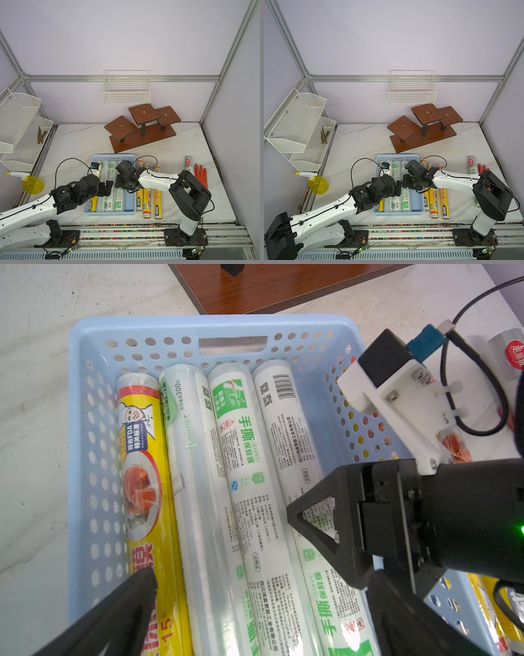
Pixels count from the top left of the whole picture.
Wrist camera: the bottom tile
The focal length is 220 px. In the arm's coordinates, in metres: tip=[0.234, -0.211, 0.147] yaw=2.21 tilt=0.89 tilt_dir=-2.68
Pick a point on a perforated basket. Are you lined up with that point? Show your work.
Perforated basket: pixel (79, 433)
Spot straight below the gripper: (241, 569)
Error right in the image ≈ -0.115 m
Error up in the image ≈ 0.080 m
Image right, in the arm's axes = (cos(yaw), sin(yaw)) = (cos(2.21), sin(2.21)) = (-0.597, 0.803)
Image up, in the arm's axes = (-sin(yaw), cos(yaw)) = (-0.803, -0.597)
Move = error right × image right + error up × image up = -0.115 × (-0.597, 0.803) + 0.080 × (-0.803, -0.597) = (0.004, -0.140) m
Goal = tip + move = (0.234, -0.211) + (0.004, -0.140) = (0.238, -0.351) m
Distance to move = √(0.004² + (-0.140)²) = 0.140 m
Lined up (within 0.02 m)? 0.140 ≥ 0.02, so no
